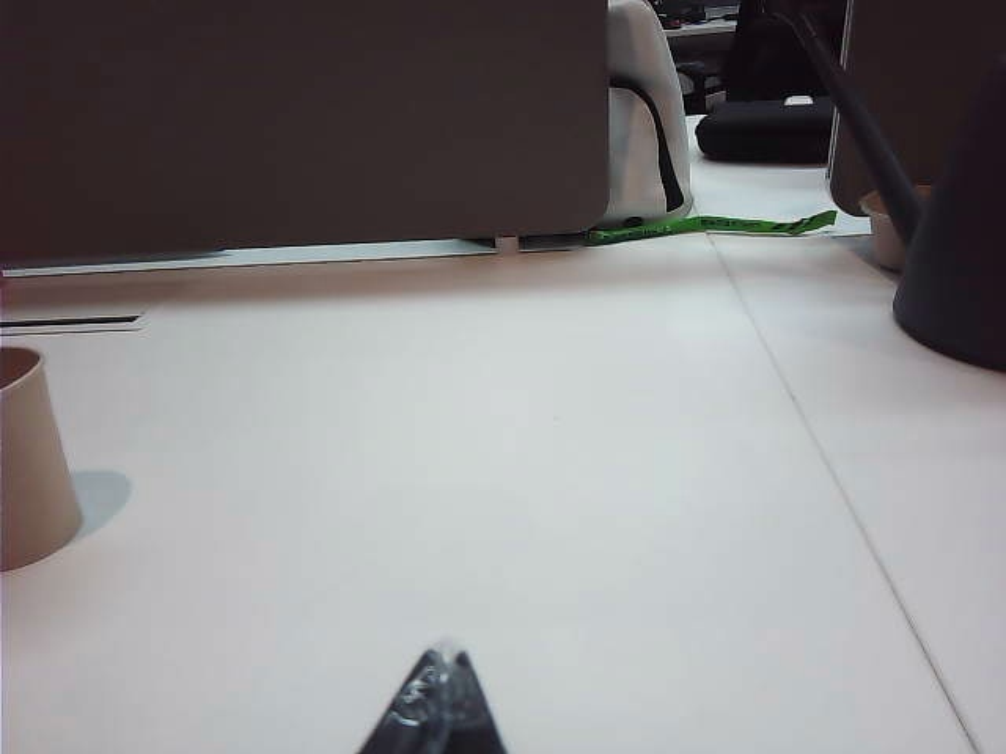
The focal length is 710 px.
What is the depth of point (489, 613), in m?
0.304
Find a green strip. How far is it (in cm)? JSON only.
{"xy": [819, 220], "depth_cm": 69.5}
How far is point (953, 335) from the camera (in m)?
0.461
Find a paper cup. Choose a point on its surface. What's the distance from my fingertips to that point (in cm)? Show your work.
Where the fingertips would meet: at (445, 653), depth ~ 9.6 cm
Paper cup: at (40, 514), depth ~ 35.0 cm
Ahead = object depth - fingertip depth = 35.0 - 9.6 = 25.4 cm
Right of the fingertips ~ -22.1 cm
Down from the fingertips ~ 3.1 cm
Total distance = sqrt(ahead**2 + right**2 + down**2) = sqrt(25.4**2 + (-22.1)**2 + 3.1**2) = 33.8 cm
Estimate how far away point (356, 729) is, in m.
0.261
